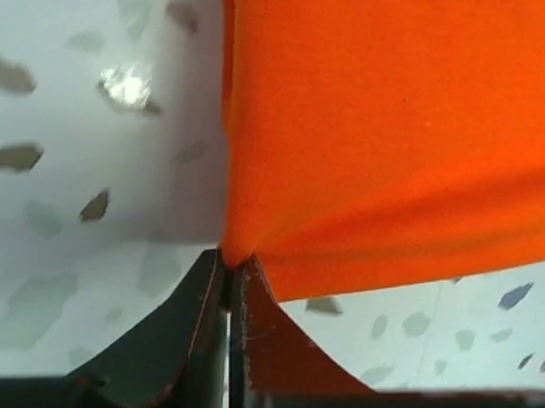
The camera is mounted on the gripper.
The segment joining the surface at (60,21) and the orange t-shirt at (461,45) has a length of 11.1 centimetres.
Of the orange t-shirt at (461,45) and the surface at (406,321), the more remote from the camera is the surface at (406,321).
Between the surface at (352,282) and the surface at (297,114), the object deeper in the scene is the surface at (352,282).
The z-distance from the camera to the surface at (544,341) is 29.4 centimetres.
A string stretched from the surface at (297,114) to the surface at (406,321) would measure 11.7 centimetres.
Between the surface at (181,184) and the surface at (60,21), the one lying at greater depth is the surface at (181,184).
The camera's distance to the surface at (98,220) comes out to 15.5 centimetres.
